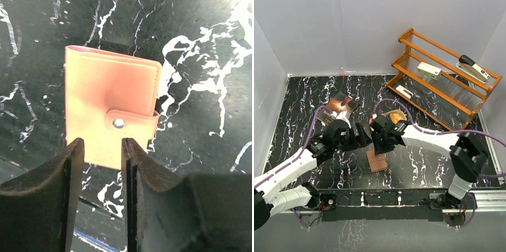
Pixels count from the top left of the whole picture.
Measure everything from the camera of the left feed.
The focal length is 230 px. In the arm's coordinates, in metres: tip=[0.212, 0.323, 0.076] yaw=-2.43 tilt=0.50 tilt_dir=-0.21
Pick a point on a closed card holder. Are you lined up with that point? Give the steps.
Closed card holder: pixel (110, 114)
Going straight down, the gripper lands at: (118, 116)
Gap right in the picture ≈ -0.006 m
Gap up in the picture ≈ 0.000 m
Picture right, in the arm's axes = (cos(yaw), sin(yaw)) = (cos(-2.43), sin(-2.43)) = (-0.757, -0.653)
Picture up, in the arm's axes = (-sin(yaw), cos(yaw)) = (0.653, -0.757)
Move = gap right · picture right + gap up · picture up = -0.006 · (-0.757, -0.653) + 0.000 · (0.653, -0.757) = (0.005, 0.004) m
Goal = tip + move = (0.212, 0.323) + (0.005, 0.004) = (0.217, 0.327) m
Distance to move = √(0.005² + 0.004²) = 0.006 m
Lined up (within 0.02 m)? 0.006 < 0.02, so yes
